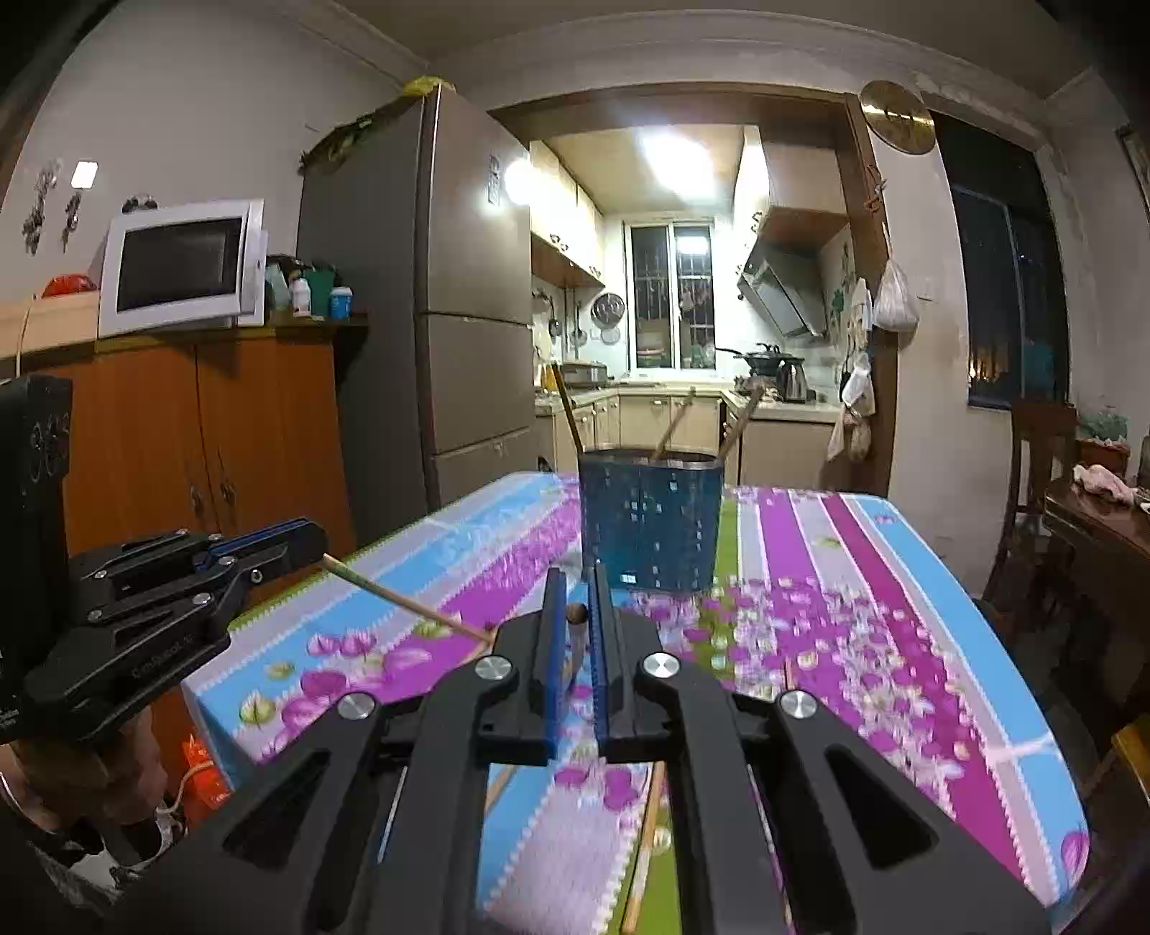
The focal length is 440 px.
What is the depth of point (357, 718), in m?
0.062
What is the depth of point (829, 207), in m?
1.390
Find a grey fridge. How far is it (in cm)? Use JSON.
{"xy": [417, 222], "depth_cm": 92.4}
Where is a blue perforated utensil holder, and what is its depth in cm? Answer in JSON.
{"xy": [648, 517], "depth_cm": 43.1}
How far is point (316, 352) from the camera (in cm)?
92.8
